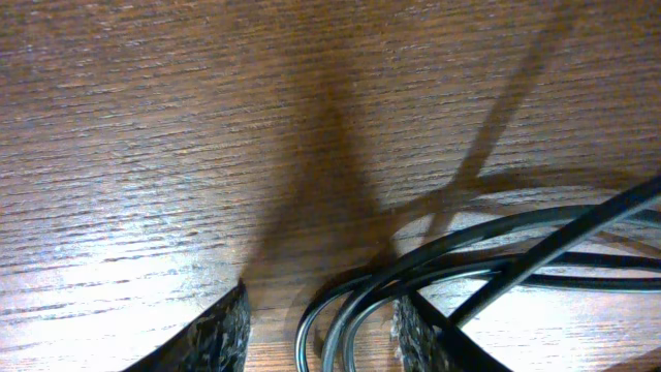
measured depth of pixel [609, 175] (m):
0.08
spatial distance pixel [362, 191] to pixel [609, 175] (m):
0.06
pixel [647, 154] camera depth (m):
0.08
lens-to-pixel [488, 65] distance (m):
0.07
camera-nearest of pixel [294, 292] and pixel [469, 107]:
pixel [469, 107]
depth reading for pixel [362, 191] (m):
0.08
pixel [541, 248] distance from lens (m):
0.08
